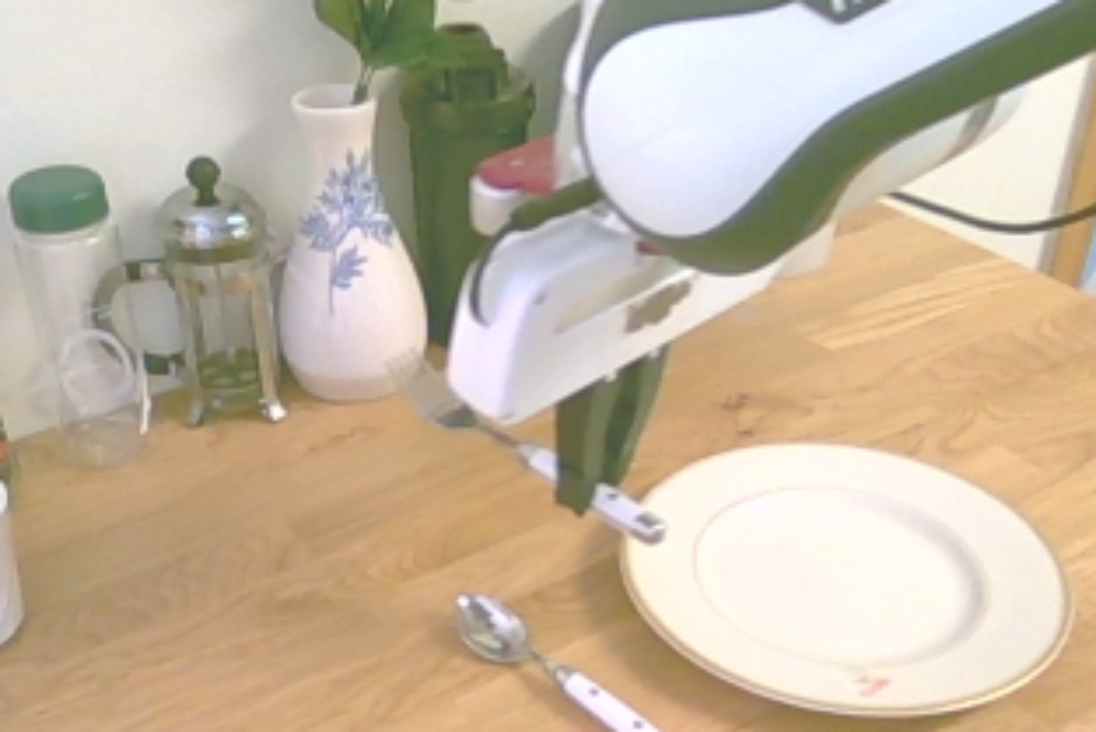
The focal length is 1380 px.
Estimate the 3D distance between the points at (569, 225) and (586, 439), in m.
0.14
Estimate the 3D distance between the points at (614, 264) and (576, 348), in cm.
4.0
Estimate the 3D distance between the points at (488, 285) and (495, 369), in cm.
3.8
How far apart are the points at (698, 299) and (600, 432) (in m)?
0.08
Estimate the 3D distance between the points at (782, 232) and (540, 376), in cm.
18.2
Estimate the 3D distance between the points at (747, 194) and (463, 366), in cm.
19.7
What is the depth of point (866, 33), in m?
0.37
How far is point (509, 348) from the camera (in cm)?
56.3
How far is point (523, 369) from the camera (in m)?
0.57
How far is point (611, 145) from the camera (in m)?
0.43
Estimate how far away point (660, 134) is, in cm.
41.5
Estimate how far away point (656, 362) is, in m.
0.67
